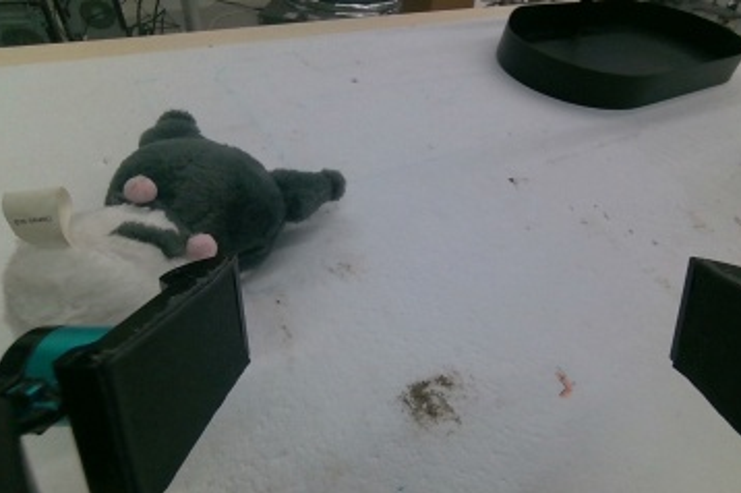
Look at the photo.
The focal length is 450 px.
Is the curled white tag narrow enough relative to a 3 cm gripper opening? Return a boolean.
true
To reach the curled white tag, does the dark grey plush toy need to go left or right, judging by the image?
left
